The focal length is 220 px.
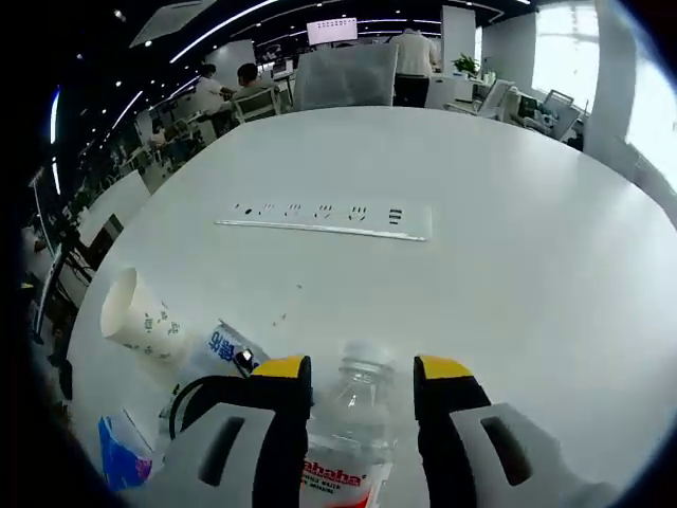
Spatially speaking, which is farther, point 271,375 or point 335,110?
point 335,110

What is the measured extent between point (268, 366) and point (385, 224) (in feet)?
0.636

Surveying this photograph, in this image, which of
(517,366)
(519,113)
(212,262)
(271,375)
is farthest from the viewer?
(519,113)

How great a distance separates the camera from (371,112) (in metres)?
0.563

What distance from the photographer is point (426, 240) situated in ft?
0.743

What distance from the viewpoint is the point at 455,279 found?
0.194m

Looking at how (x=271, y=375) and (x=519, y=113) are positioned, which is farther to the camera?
(x=519, y=113)

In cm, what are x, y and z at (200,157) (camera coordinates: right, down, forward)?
(-52.4, -33.6, 54.9)

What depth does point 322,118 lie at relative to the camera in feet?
1.878

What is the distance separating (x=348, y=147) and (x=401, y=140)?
0.109 m

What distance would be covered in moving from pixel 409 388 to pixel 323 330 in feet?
0.271

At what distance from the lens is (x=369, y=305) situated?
0.187 meters

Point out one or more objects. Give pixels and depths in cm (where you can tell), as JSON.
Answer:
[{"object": "wall screen", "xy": [332, 29]}, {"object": "water bottle", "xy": [354, 422]}, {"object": "worktop", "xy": [476, 213], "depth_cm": 24.8}]

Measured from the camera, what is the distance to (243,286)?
8.26 inches

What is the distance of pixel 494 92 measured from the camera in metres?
1.107

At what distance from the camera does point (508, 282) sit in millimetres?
184

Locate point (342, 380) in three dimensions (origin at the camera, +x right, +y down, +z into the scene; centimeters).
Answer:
(-1.2, 9.0, 14.8)

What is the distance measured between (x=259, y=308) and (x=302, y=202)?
0.513ft
